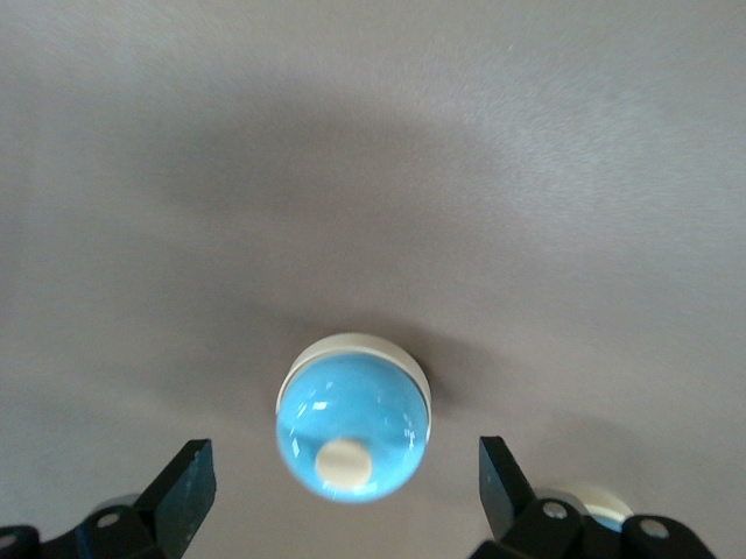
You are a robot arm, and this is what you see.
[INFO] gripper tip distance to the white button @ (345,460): 1.4 cm
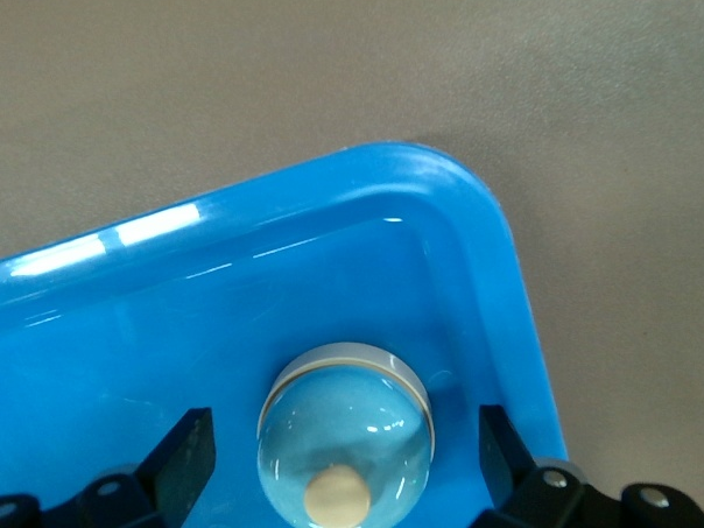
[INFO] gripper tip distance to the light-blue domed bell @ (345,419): 2.7 cm
